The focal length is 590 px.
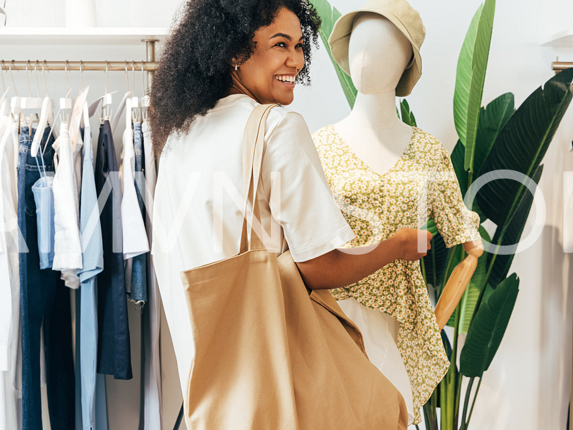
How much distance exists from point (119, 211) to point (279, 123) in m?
0.98

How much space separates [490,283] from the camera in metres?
1.83

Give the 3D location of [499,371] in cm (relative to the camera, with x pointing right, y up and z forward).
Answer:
(79, -58, 211)

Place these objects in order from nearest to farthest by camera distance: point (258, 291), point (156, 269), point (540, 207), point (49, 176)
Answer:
point (258, 291)
point (156, 269)
point (49, 176)
point (540, 207)

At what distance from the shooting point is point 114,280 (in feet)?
5.85

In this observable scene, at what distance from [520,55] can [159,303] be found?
59.8 inches

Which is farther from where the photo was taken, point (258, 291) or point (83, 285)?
point (83, 285)

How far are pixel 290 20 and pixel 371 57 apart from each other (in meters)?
0.29

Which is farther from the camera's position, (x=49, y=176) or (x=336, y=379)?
(x=49, y=176)

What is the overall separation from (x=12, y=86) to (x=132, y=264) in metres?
0.79

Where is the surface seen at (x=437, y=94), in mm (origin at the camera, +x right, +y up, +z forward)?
(541, 431, 2073)

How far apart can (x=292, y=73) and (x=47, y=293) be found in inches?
44.6

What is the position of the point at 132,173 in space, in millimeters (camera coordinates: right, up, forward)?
(-443, 119, 1745)

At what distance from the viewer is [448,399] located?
1833 millimetres

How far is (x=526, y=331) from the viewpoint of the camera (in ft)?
6.91

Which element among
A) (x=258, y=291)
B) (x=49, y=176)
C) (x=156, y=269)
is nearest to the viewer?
(x=258, y=291)

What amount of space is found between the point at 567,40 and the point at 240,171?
1.60 meters

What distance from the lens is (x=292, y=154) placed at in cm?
92

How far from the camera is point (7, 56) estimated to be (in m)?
2.10

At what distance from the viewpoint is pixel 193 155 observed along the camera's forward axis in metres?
0.99

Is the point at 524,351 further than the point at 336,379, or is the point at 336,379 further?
the point at 524,351

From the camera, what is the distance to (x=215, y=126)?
98 cm

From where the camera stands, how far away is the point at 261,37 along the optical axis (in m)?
1.02
